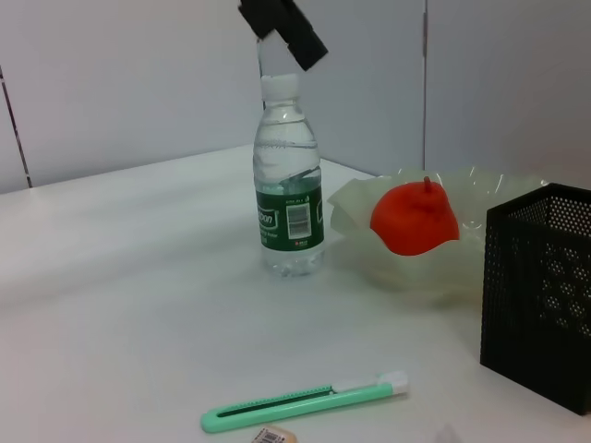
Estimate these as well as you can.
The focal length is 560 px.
(1) At what distance from the camera does the spot at (186, 427) appear? Answer in centimetres.
Solution: About 34.1 centimetres.
(2) ok so the spot at (352, 120) and the spot at (511, 260), which one is further away from the camera in this shot
Solution: The spot at (352, 120) is the farther one.
(3) How far is the spot at (202, 140) from where the picture was taken? Answer in centimetres.
Solution: It's 98.0 centimetres away.
(4) distance camera the spot at (241, 330)
Answer in centimetres.
Solution: Roughly 43.8 centimetres from the viewpoint.
(5) How much distance lies between the spot at (186, 427) and the spot at (352, 120), point to point? Answer in centimetres.
Solution: Somewhere around 55.4 centimetres.
(6) So is the spot at (28, 350) further from the camera than 30 centimetres, would you say? (yes/no)
Solution: Yes.
(7) Q: distance between the spot at (511, 260) and the spot at (64, 170)? Answer in centimetres.
Solution: Roughly 74.7 centimetres in a straight line.
